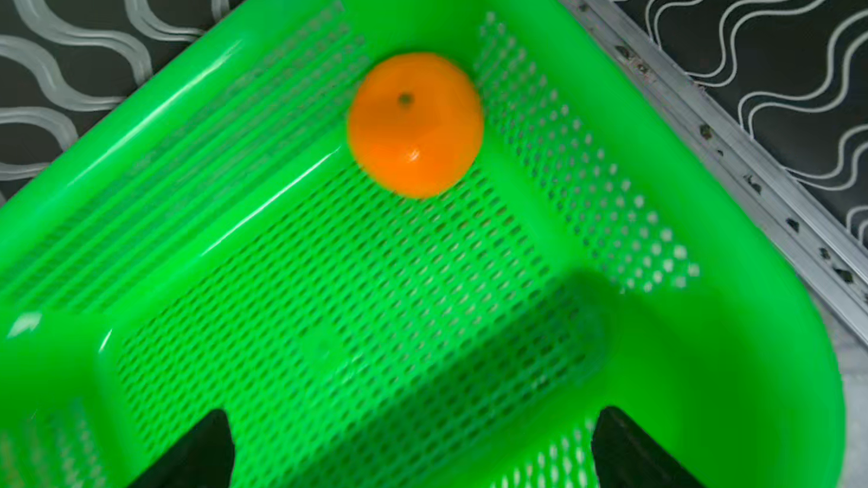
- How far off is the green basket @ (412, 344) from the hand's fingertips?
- 145 millimetres
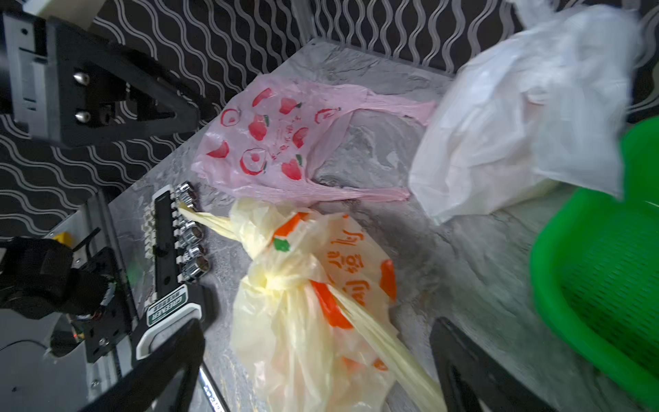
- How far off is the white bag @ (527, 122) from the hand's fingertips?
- 275 millimetres
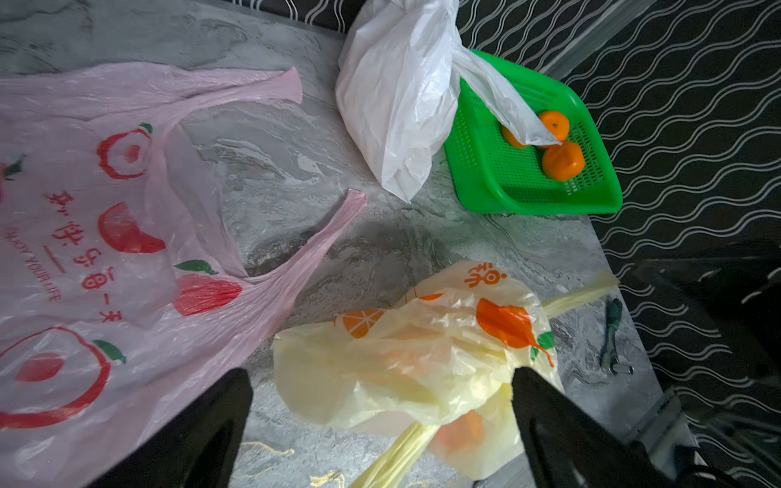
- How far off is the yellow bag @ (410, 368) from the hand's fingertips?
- 97 millimetres
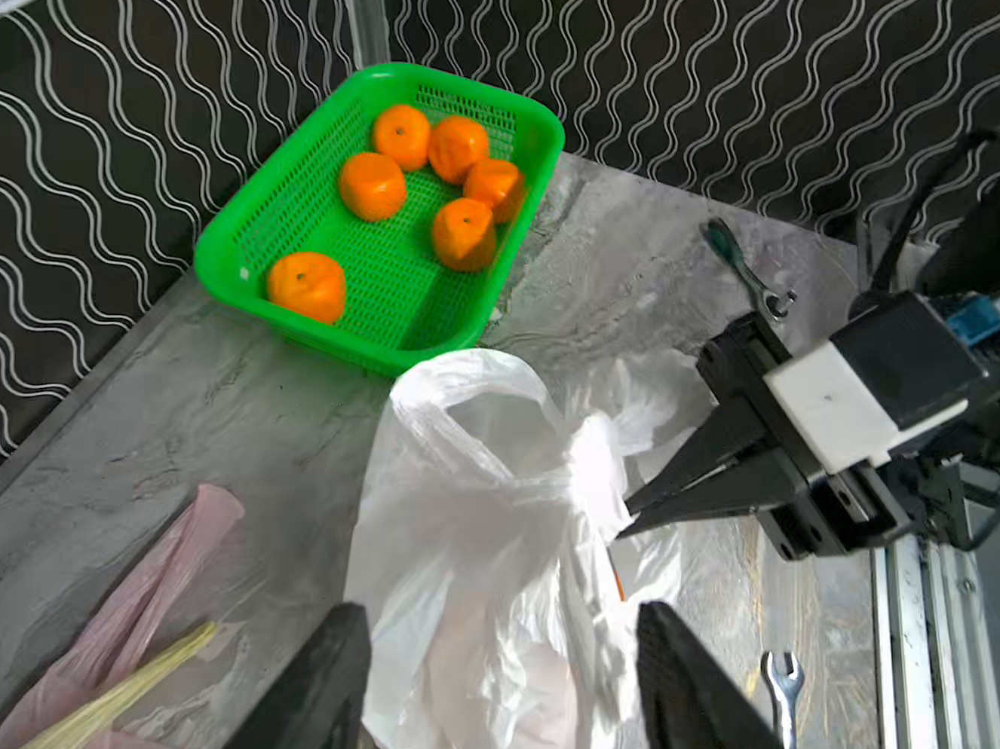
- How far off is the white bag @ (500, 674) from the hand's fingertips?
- 132 millimetres
